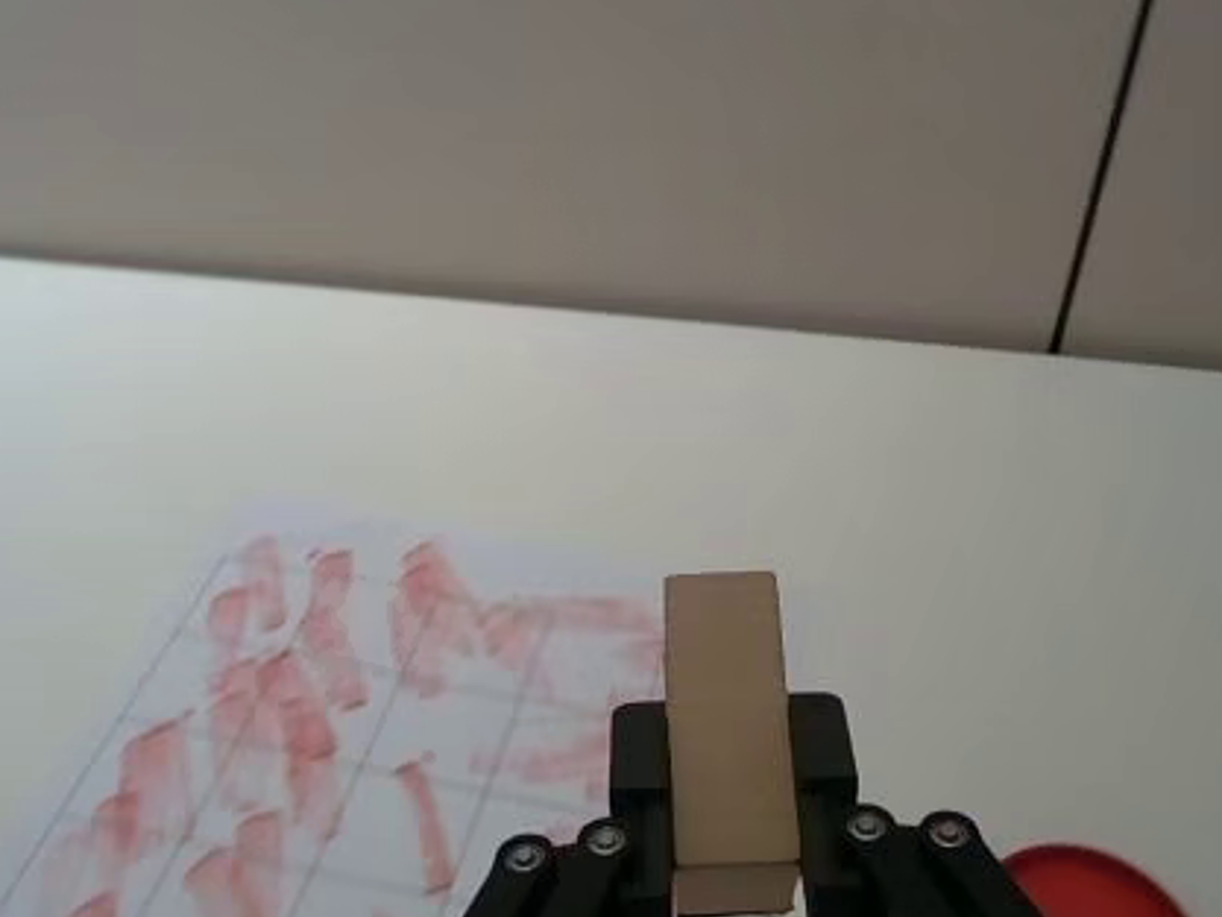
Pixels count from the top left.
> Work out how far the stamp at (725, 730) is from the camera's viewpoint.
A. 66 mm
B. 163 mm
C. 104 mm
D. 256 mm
B
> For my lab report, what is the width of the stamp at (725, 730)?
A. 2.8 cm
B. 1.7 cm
B
